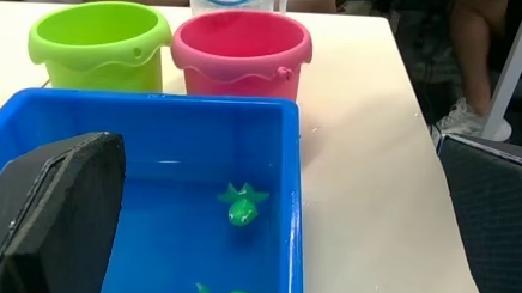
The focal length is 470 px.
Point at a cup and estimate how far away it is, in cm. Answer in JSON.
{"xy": [89, 29], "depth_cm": 43.8}
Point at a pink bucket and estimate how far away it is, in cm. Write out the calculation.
Location: (265, 62)
Opposite edges: (171, 48), (310, 58)
Size in pixels = sqrt((310 - 171)^2 + (58 - 48)^2) = 139 px
True size ≈ 10.7 cm
Distance from the camera = focal length * true size / size in pixels = 470 * 10.7 / 139 = 36.2 cm
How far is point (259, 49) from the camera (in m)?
0.43
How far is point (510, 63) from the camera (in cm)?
127.5
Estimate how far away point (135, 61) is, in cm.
36.7
